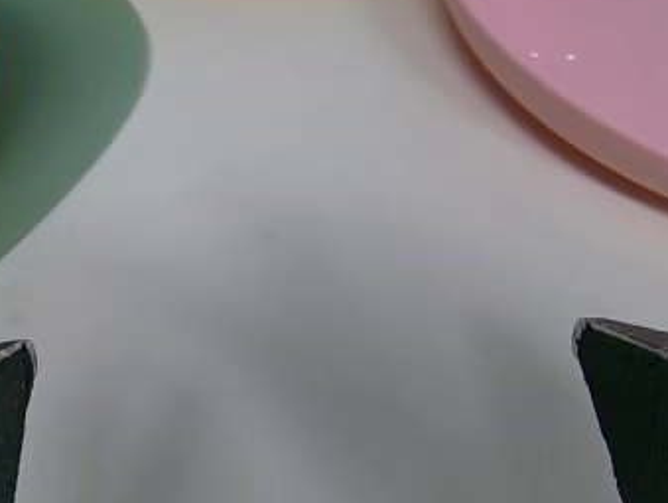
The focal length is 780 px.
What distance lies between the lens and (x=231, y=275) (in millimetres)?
165

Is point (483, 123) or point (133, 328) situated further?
point (483, 123)

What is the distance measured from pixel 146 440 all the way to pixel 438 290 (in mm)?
68

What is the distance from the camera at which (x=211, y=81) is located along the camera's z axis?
204mm

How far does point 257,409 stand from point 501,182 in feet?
0.271

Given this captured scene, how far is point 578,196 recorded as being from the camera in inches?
7.47

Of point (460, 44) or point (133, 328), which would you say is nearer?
point (133, 328)

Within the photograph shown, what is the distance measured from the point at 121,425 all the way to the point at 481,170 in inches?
4.10

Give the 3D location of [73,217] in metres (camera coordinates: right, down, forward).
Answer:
(-0.058, -0.008, 0.170)

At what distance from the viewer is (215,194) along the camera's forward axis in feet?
0.588

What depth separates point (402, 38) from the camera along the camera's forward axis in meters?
0.222

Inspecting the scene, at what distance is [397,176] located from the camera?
0.188 metres

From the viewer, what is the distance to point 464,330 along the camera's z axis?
160 mm

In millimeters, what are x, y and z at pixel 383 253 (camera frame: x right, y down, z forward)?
(10, 1, 173)

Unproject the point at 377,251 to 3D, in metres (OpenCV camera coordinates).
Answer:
(0.009, 0.000, 0.173)

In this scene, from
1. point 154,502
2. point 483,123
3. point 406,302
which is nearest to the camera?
point 154,502

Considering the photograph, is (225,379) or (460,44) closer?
(225,379)

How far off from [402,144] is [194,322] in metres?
0.072

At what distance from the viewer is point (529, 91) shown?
0.195 metres

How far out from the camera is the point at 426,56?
0.715 feet

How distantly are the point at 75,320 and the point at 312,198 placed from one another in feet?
0.200

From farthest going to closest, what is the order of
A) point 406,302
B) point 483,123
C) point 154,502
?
1. point 483,123
2. point 406,302
3. point 154,502
